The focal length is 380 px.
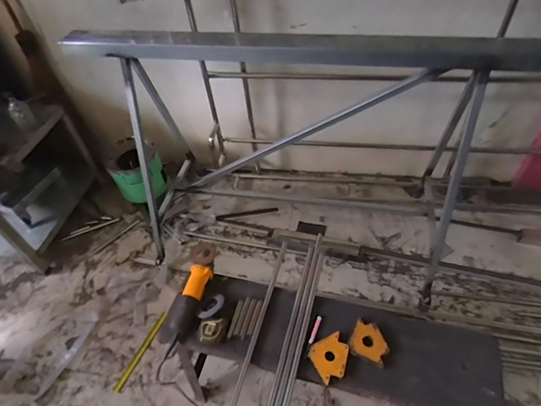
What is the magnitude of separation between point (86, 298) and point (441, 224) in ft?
5.400

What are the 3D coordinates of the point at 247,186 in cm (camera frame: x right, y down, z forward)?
(-12.8, -9.1, 208.6)

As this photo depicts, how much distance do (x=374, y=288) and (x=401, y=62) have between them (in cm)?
91.0

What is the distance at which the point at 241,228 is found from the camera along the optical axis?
1.885 meters

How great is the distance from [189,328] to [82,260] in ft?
3.036

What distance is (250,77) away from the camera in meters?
1.615

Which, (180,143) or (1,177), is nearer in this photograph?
(1,177)

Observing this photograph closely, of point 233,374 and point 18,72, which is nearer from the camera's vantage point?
point 233,374

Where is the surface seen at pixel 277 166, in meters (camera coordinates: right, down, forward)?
(0.040, -0.204, 2.105)

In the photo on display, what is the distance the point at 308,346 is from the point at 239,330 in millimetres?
211

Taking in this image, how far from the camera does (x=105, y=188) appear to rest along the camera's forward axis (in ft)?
6.740

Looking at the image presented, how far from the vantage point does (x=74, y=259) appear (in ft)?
5.824

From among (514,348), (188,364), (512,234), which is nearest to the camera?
(188,364)

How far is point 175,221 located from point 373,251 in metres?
0.973

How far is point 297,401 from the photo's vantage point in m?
1.347

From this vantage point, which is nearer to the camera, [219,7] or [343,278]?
[219,7]

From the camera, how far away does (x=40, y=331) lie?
5.281 feet

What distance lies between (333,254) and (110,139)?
1.368 m

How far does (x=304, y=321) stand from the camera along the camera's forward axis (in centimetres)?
110.2

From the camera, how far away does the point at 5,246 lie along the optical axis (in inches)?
66.52

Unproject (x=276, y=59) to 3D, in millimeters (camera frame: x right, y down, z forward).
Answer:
(21, -540, 1422)

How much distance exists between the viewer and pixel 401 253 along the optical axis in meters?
1.728

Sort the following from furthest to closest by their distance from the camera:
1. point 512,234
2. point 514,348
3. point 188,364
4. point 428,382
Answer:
point 512,234 → point 514,348 → point 188,364 → point 428,382
